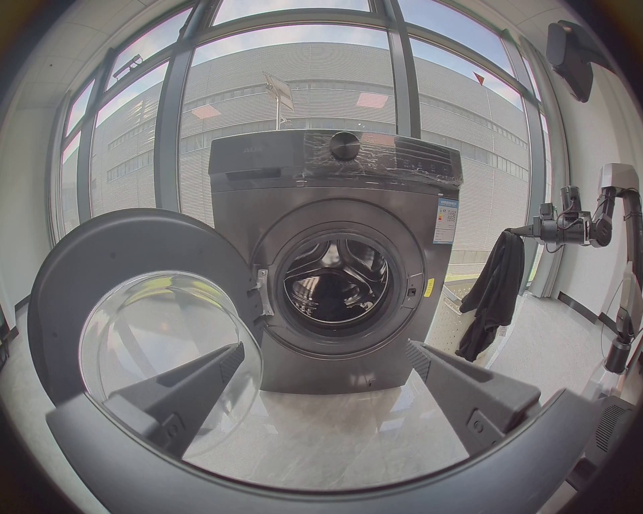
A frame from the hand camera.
Operator: Roughly how far is point <274, 261> from point <381, 361> in the actual scene? [millimeters]
Robot: 468 mm
Operator: Roughly how far is point <329, 147> from point <278, 255> in the actual scene? [millimeters]
Robot: 250 mm
Operator: Roughly how far is point <165, 276> from point <269, 158> in the actual scene? [millimeters]
Robot: 271 mm
